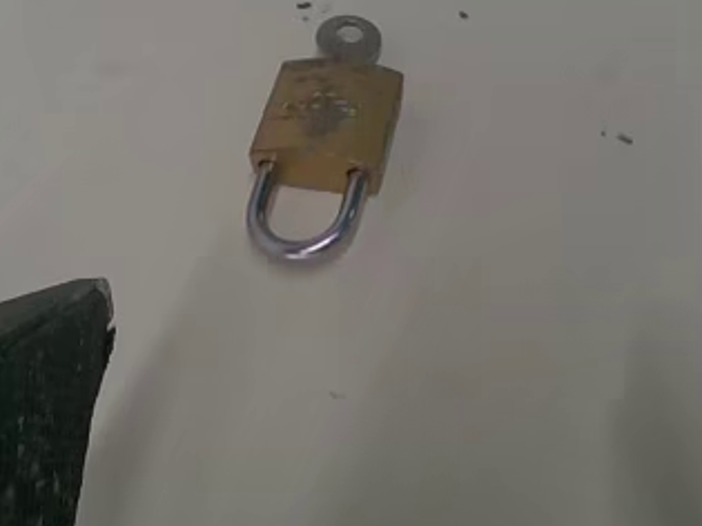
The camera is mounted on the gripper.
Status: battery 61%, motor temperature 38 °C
Q: How far is the key at pixel <346, 34> from where the picture was taken, in meters?
A: 0.176
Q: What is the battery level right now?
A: The battery is at 61%.
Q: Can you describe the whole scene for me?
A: A worn brass-coloured padlock with a shiny metal shackle lies on a plain pale surface, with a key in its base. A few small dark specks are scattered around it. A dark, scuffed gripper finger pokes in from the lower left.
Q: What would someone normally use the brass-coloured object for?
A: Locking things securely.
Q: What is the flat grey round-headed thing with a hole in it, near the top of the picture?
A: A key.
